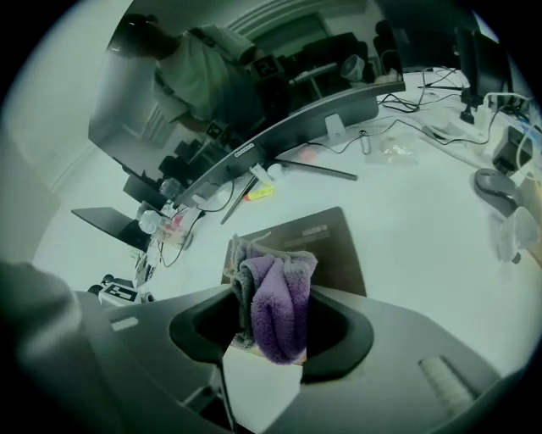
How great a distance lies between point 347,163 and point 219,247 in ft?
1.096

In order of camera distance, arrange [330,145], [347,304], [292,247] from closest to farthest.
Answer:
[347,304]
[292,247]
[330,145]

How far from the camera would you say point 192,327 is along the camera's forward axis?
0.043m

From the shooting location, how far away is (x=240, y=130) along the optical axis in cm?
19.3

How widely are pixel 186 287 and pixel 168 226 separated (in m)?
0.201

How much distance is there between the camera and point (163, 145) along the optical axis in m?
0.201

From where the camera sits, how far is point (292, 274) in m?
0.081

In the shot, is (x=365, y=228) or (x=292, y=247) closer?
(x=365, y=228)

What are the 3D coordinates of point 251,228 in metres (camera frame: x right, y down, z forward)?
(-0.041, 0.019, 0.268)

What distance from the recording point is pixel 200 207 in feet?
1.730

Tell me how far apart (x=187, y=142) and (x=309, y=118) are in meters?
0.230

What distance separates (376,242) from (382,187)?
0.288 ft

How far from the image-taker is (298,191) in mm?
246

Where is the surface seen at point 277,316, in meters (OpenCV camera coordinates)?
(0.004, 0.060, 0.068)

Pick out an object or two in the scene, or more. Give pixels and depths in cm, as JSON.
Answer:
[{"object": "bunched purple cloth", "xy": [275, 309], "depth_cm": 6.8}]

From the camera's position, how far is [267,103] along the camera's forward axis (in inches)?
6.16

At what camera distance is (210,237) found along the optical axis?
1.145 ft

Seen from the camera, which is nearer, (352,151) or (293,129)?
(352,151)
